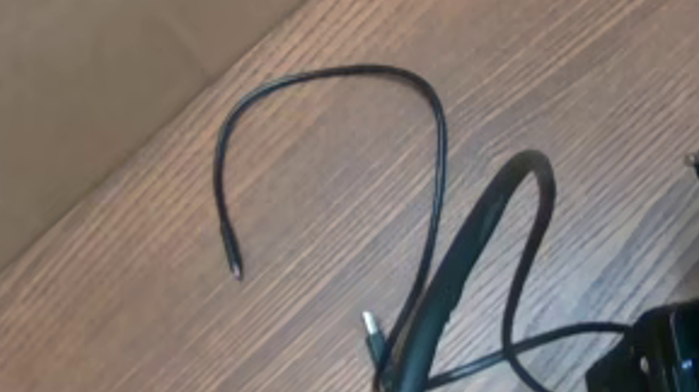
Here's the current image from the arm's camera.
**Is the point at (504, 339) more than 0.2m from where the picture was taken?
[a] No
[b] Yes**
[b]

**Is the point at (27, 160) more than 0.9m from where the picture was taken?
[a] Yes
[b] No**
[b]

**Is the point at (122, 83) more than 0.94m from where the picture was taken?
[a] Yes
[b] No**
[b]

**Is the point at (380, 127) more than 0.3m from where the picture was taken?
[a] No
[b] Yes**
[b]

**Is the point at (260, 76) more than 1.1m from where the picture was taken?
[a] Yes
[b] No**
[b]

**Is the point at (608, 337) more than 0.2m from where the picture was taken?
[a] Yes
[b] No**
[a]

